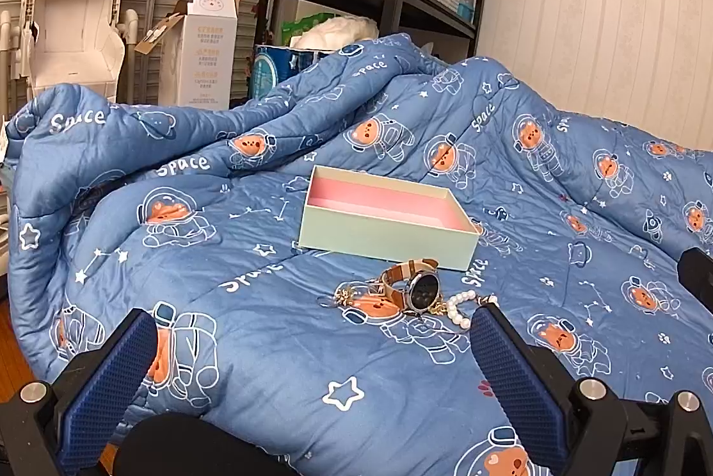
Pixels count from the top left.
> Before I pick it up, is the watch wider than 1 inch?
Yes
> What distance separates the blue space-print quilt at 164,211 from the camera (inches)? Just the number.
16.6
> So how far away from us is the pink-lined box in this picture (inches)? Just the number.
16.4
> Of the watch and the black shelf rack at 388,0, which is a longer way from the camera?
black shelf rack
